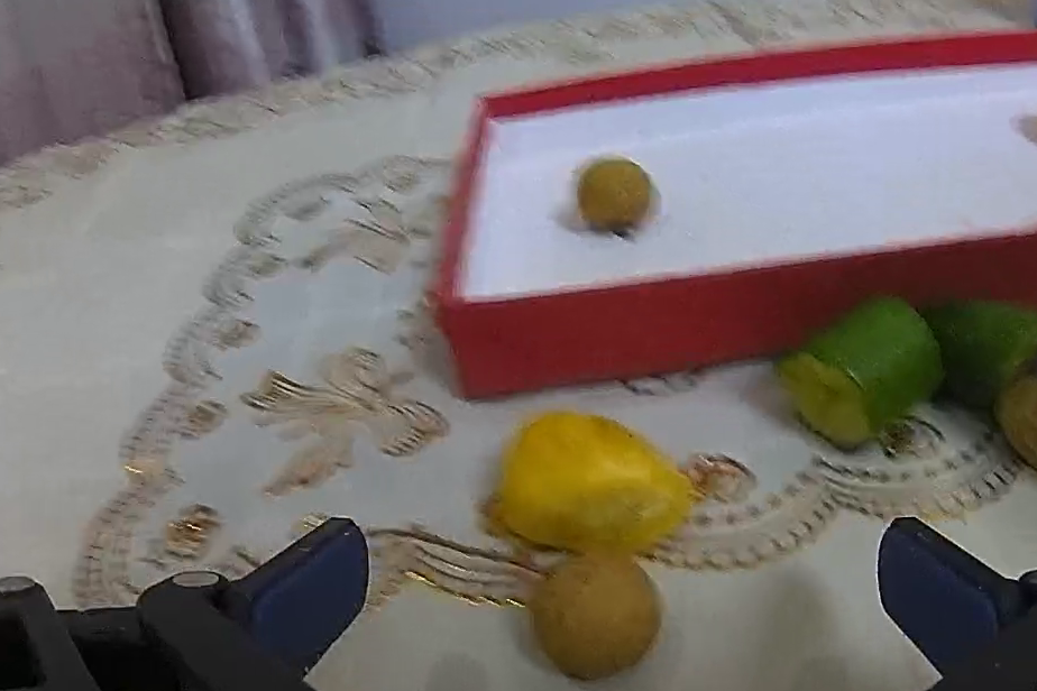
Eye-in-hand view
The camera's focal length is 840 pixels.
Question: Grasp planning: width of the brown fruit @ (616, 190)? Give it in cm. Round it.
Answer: 3

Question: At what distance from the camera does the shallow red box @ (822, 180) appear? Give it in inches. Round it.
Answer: 13

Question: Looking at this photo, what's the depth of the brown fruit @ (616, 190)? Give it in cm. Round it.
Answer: 31

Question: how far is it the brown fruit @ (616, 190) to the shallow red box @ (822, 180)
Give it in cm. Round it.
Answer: 9

